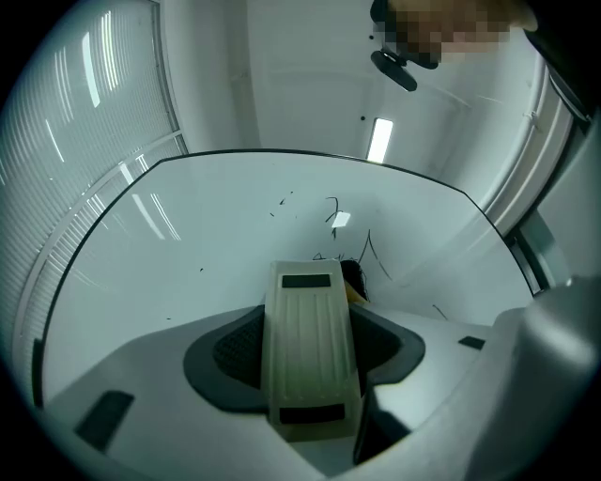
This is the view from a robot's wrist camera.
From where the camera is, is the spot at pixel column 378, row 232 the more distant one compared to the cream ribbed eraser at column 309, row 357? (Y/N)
Y
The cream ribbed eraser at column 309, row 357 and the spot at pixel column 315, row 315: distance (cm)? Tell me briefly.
About 2.5 centimeters, straight-line.
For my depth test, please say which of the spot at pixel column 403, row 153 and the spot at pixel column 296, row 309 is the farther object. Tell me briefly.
Looks like the spot at pixel column 403, row 153.
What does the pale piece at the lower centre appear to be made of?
Plastic, by the look of it
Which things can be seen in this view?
There is a glossy white surface with dark marks on it, a cream ribbed block with black strips, black curved pieces beside it, a blurred-out hand near a black object, and bright lights.
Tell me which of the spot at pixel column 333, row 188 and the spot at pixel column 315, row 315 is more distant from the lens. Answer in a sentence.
The spot at pixel column 333, row 188 is more distant.
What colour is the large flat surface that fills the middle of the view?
White
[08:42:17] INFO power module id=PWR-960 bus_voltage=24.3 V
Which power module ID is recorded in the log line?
The log line records the power module ID as PWR-960.
